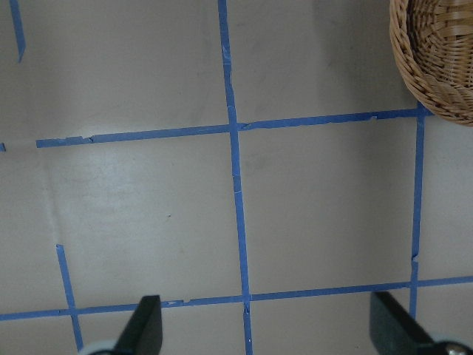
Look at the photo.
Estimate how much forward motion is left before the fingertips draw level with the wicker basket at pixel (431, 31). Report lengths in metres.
Around 0.261 m.
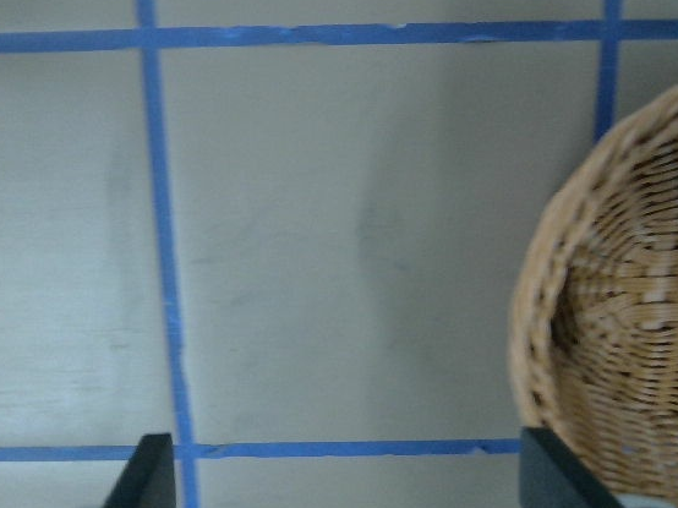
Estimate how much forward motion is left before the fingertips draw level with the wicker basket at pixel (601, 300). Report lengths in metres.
Around 0.150 m.
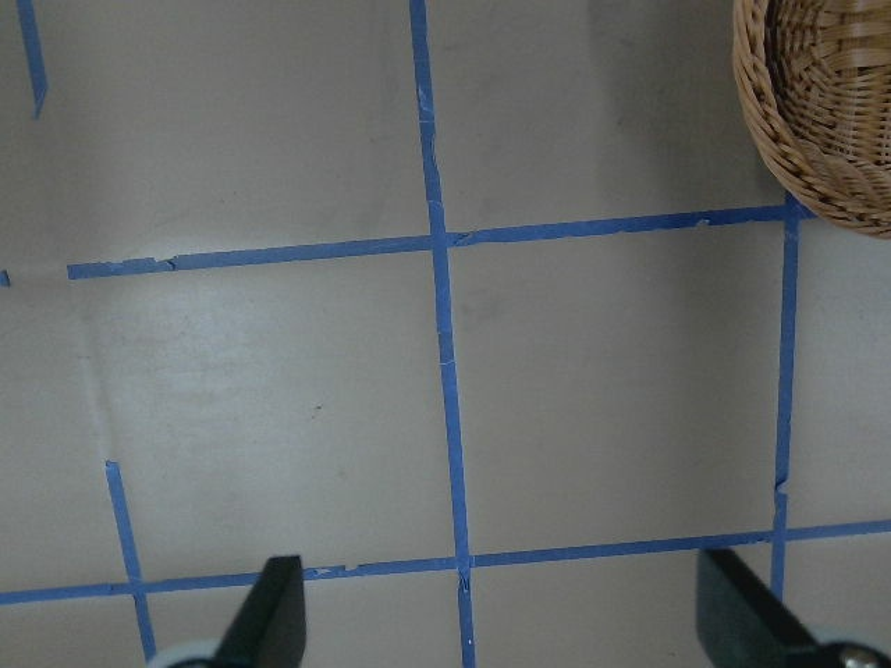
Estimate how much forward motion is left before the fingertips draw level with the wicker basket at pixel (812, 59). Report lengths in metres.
Around 0.261 m.
